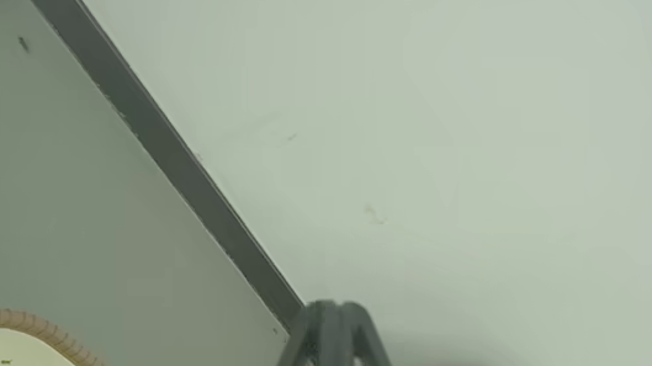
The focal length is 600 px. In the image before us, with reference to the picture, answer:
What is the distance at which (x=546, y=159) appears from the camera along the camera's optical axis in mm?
649

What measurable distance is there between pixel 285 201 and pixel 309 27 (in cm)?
21.8

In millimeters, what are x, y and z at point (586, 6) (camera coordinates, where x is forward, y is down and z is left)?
(572, -157, -237)

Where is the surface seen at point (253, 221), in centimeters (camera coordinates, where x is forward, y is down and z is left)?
(80.1, 5.2, 9.4)

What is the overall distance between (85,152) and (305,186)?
257mm

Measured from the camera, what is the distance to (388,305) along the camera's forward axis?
2.638 ft

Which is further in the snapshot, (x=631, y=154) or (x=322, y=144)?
(x=322, y=144)

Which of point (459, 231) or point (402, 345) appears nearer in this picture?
point (459, 231)

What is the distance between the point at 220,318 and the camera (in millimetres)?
772

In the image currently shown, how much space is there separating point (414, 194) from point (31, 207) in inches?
16.40

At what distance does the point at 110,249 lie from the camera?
26.14 inches

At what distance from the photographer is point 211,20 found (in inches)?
26.77

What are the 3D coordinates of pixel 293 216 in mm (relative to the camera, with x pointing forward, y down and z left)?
(778, 44, 38)

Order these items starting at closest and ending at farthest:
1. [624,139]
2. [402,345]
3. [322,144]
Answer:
[624,139] → [322,144] → [402,345]

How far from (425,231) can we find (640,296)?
267 mm

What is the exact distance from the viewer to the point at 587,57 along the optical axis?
591 mm

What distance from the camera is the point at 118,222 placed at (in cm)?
69.4

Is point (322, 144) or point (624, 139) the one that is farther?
point (322, 144)

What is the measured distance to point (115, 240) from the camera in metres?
0.675

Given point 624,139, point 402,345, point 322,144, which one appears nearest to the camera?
point 624,139

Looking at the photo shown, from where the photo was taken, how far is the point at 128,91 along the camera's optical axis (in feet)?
2.453

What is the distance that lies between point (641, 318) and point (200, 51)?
61.1 centimetres

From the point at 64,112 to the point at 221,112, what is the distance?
0.571ft
